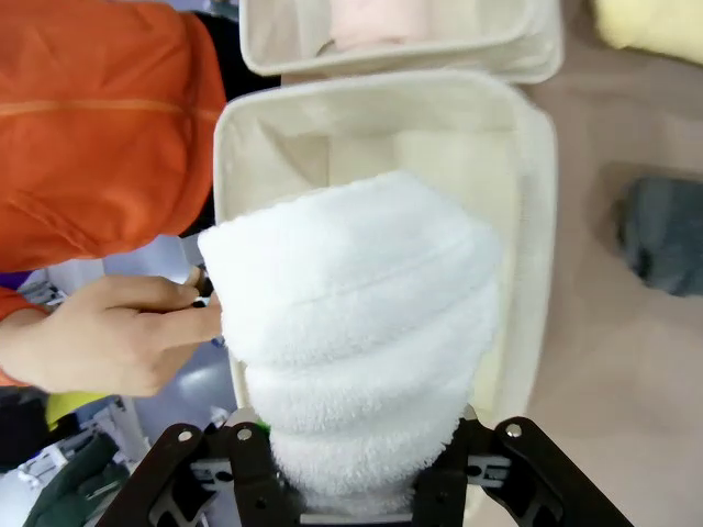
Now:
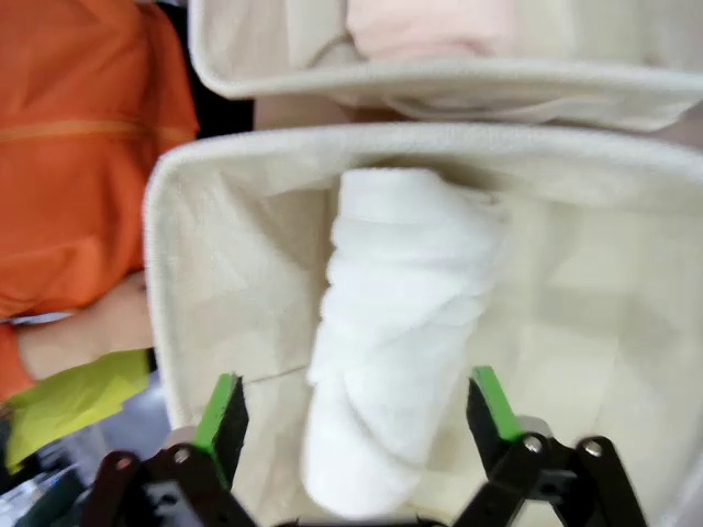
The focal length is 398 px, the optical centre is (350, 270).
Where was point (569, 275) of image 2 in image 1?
[484, 182]
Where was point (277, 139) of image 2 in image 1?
[291, 90]
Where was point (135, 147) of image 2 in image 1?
[179, 123]
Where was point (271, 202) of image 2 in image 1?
[287, 142]
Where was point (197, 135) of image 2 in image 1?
hidden
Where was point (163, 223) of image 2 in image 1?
[225, 144]
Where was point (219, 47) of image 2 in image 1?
[256, 48]
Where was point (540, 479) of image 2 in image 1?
on the gripper
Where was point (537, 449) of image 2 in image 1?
on the gripper
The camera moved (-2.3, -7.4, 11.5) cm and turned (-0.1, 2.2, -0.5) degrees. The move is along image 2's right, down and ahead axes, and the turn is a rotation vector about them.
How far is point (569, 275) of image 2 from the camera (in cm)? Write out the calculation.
Match in image 1: (484, 182)
Lens distortion: too large to triangulate
Depth by eye ≈ 19.7 cm
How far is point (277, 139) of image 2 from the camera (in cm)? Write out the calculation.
Match in image 1: (291, 90)
Lens distortion: too large to triangulate
Depth by eye ≈ 11.2 cm
